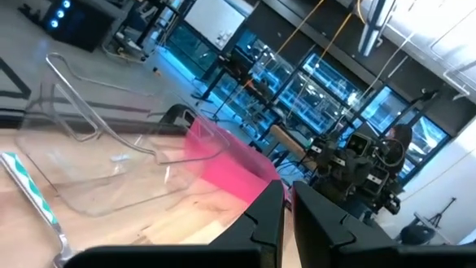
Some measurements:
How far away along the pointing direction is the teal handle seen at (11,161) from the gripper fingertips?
6.0in.
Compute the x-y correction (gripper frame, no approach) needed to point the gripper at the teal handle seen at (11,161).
10.7in left, then 2.0in down.
